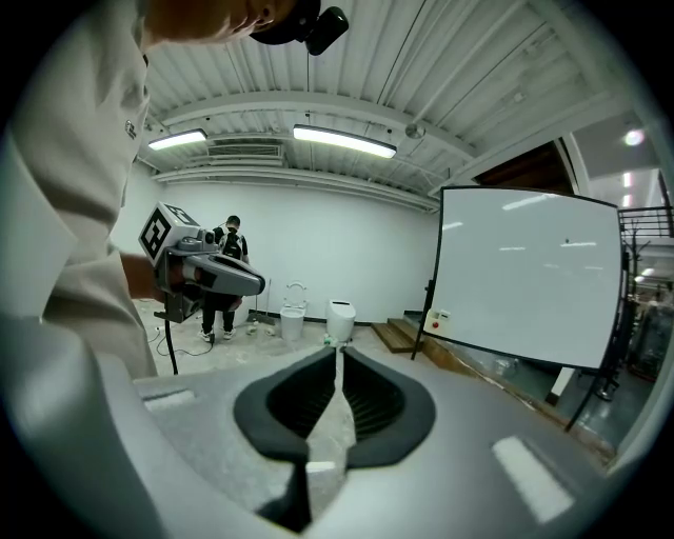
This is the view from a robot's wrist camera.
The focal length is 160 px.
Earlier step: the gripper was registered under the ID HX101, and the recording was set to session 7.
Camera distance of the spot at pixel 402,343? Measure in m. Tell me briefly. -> That's 2.18 m.
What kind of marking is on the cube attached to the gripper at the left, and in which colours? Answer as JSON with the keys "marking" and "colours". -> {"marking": "square code-like marker", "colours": ["black", "white"]}
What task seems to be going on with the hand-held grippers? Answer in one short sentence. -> Someone seems to be holding a pair of grippers, perhaps to record a demonstration.
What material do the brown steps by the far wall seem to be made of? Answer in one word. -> Wood
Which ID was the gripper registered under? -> The gripper was registered under the ID HX101.
